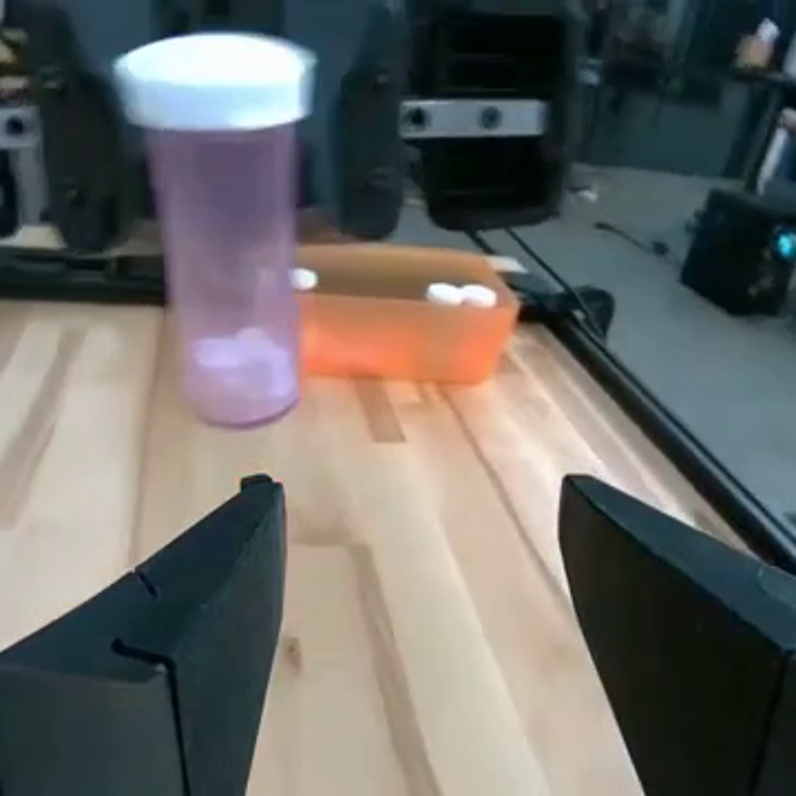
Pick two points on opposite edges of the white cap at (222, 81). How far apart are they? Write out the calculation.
Real span ≈ 2.6 cm
Edges: (116, 81), (310, 81)
Span in pixels = 310 - 116 = 194 px
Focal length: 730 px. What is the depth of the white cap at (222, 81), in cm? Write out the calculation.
Distance = focal length · real span / span in pixels = 730 · 2.6 / 194 = 9.8 cm
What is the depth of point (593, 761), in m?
0.287
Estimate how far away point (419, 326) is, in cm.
51.8
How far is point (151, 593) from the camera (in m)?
0.071
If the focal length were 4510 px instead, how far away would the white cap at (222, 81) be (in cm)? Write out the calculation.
Distance = focal length · real span / span in pixels = 4510 · 2.6 / 194 = 60.4 cm
